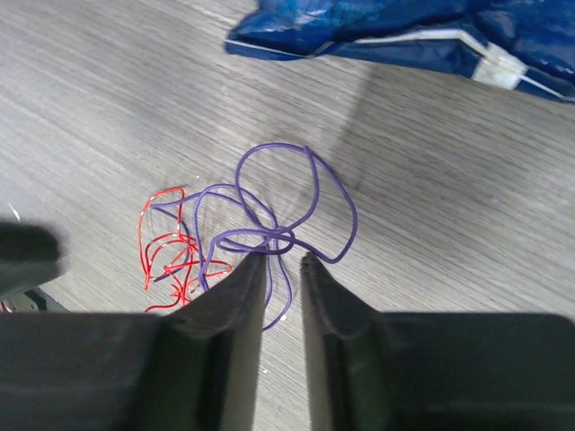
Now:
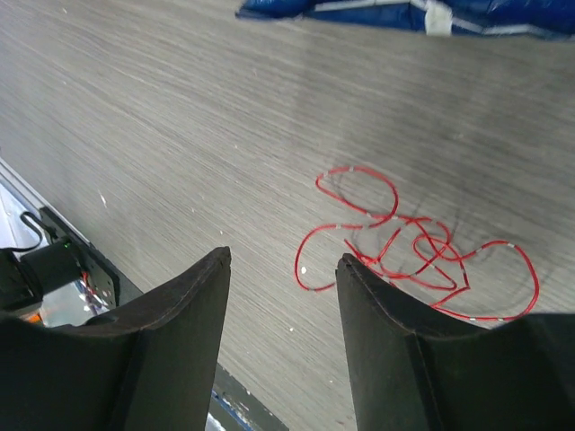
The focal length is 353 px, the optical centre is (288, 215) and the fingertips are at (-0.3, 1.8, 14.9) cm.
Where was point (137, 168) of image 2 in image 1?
[62, 185]
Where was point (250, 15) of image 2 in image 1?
[251, 48]
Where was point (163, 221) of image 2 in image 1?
[102, 248]
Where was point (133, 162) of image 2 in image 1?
[55, 178]
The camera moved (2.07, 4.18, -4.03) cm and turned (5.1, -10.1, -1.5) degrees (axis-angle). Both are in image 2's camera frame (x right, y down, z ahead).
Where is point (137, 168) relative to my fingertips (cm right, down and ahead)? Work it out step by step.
Match in image 1: (62, 185)
Lens distortion: small
With the camera's turn undone = (62, 185) rotated by (-5.1, 10.1, 1.5) degrees = (143, 213)
Shift in y = 213 - 168 = 45 px
Pixels from centre = 213 - 215 = -2 px
Depth = (focal length * move down - pixels from centre * move ahead) / shift = (353 * 4.18 - (-2) * (-4.03)) / 45 = (1475.54 - 8.06) / 45 = 1467.48 / 45 = 32.6 cm
Right of the camera = (x - centre x) * depth / focal length = (137 - 288) * 32.6 / 353 = -13.9 cm
Down from the camera = (y - centre y) * depth / focal length = (168 - 215) * 32.6 / 353 = -4.3 cm
Offset = (right, down, depth) - fingertips = (-13.9, -4.3, 32.6) - (-0.3, 1.8, 14.9) = (-13.6, -6.1, 17.7) cm
Would the fingertips close on that exact spot? no
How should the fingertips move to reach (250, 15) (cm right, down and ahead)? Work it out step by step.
Match in image 1: (251, 48)
Lens distortion: small
With the camera's turn undone = (251, 48) rotated by (-5.1, 10.1, 1.5) degrees = (317, 85)
Shift in y = 85 - 15 = 70 px
Pixels from centre = 85 - 215 = -130 px
Depth = (focal length * move down - pixels from centre * move ahead) / shift = (353 * 4.18 - (-130) * (-4.03)) / 70 = (1475.54 - 523.9) / 70 = 951.64 / 70 = 13.6 cm
Right of the camera = (x - centre x) * depth / focal length = (250 - 288) * 13.6 / 353 = -1.5 cm
Down from the camera = (y - centre y) * depth / focal length = (15 - 215) * 13.6 / 353 = -7.7 cm
Offset = (right, down, depth) - fingertips = (-1.5, -7.7, 13.6) - (-0.3, 1.8, 14.9) = (-1.2, -9.5, -1.3) cm
Would the fingertips close on that exact spot? no
